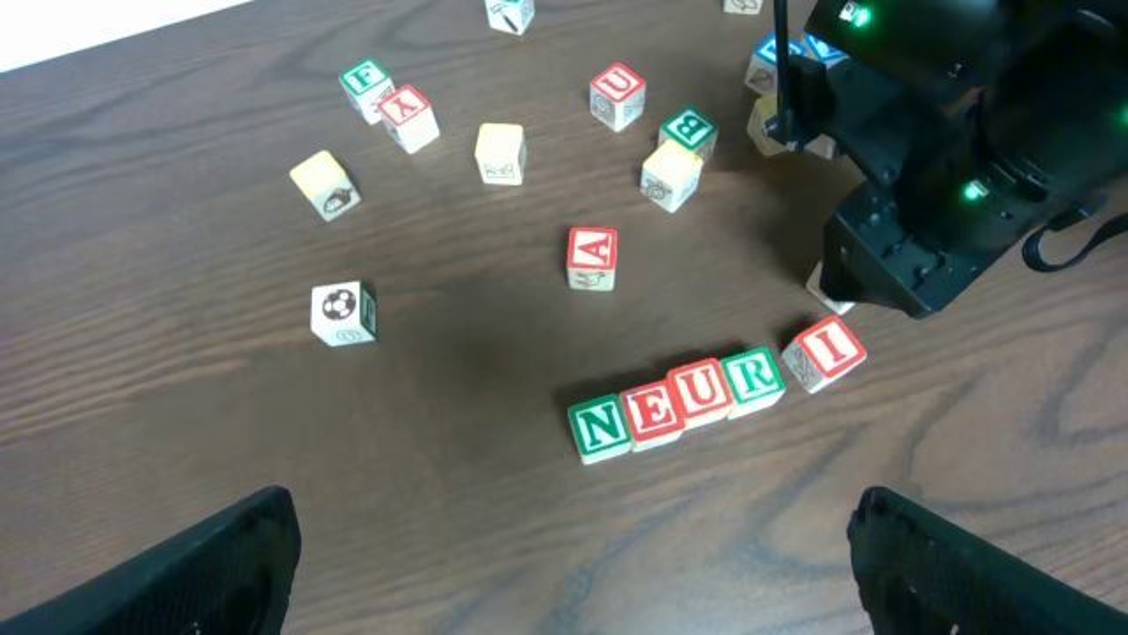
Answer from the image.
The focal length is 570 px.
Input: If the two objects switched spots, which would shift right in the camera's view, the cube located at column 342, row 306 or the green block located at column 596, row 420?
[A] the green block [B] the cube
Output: [B] the cube
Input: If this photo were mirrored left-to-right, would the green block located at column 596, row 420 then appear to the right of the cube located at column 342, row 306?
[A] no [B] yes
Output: [A] no
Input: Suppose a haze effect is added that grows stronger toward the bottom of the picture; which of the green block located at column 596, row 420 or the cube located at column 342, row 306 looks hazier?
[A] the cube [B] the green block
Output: [B] the green block
